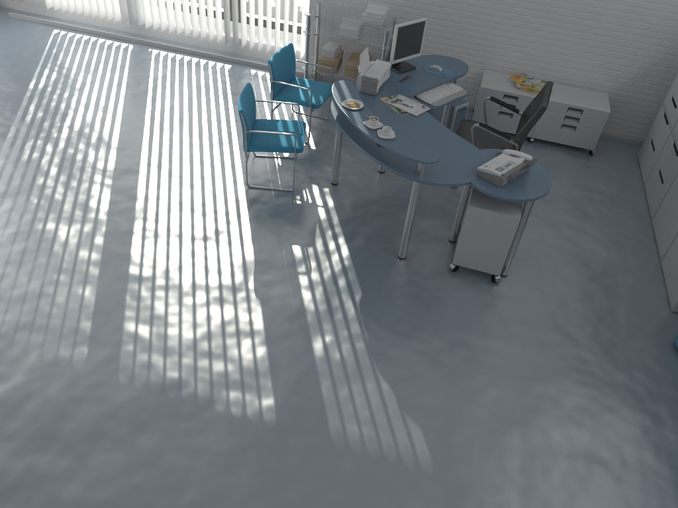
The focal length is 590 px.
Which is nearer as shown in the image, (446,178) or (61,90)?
(446,178)

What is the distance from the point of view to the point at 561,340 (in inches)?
155

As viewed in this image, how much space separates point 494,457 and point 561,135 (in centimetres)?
370

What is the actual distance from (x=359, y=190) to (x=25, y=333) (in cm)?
276

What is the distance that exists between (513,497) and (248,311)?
194 centimetres

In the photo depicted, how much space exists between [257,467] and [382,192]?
2705 millimetres

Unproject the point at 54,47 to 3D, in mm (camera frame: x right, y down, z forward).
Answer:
(-3230, -2350, 6668)

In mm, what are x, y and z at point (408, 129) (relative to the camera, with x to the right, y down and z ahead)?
(521, -925, 4377)

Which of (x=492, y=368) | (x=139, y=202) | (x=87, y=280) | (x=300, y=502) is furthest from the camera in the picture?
(x=139, y=202)

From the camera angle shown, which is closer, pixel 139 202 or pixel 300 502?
pixel 300 502

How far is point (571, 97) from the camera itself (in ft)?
18.7

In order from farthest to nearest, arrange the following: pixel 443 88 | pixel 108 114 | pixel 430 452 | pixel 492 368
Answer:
pixel 108 114, pixel 443 88, pixel 492 368, pixel 430 452

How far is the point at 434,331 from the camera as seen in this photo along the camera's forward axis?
3.91 meters

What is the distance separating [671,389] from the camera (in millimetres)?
3701

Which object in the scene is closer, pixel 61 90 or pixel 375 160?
pixel 375 160

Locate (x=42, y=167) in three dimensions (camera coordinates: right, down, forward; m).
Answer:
(-2.48, -0.73, 4.92)

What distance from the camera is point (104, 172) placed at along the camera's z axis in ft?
16.2

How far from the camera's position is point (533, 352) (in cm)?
384

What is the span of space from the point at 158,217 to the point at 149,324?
1.10 metres

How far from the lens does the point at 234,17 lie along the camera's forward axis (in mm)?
6549

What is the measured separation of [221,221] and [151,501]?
87.9 inches

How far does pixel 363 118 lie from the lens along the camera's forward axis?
4.16 metres

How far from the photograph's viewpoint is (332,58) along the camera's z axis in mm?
6029
